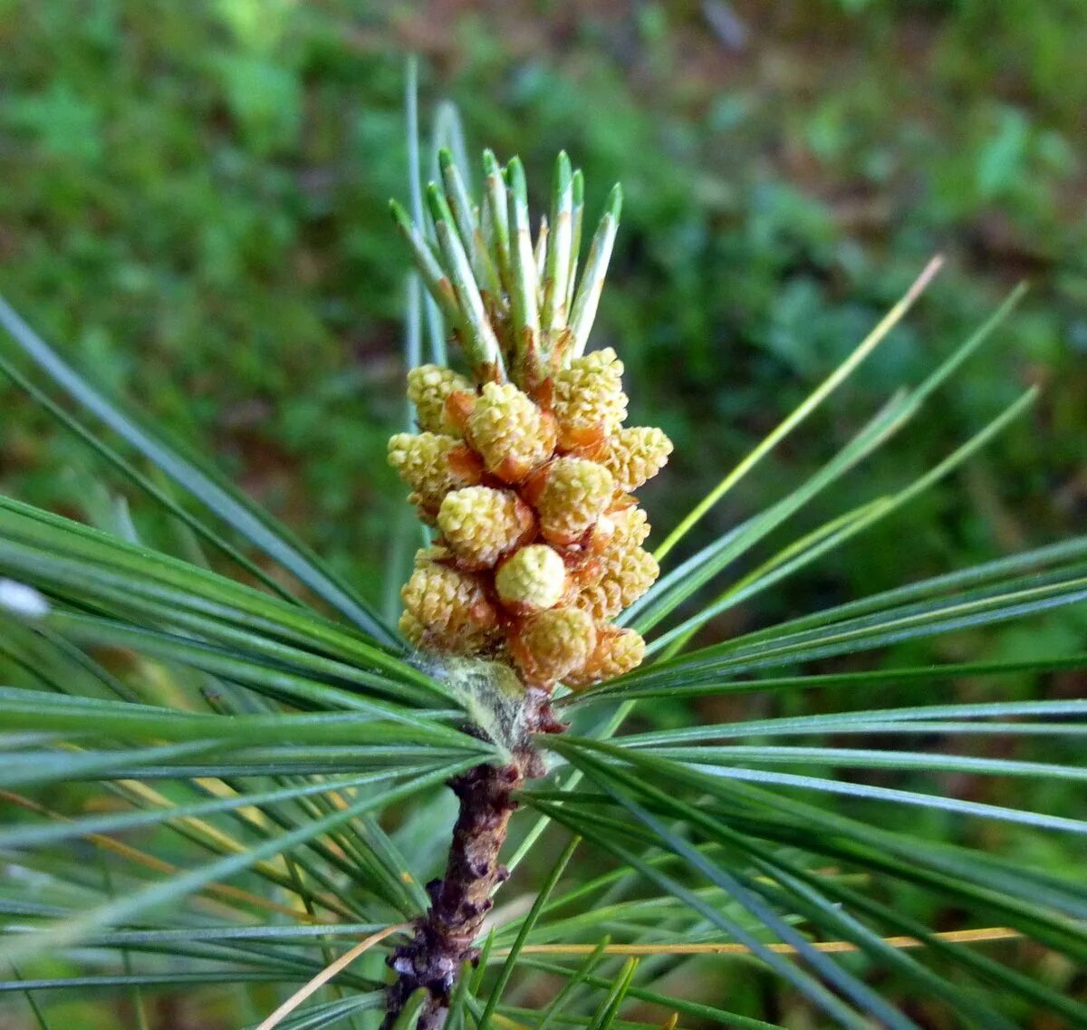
Between the cream-colored pollen cone seen at 532,579 and the pine needle seen at 741,948, the one lying at greater depth is the pine needle.
distance from the pine needle seen at 741,948 to the cream-colored pollen cone seen at 532,579 is roughly 0.07 m
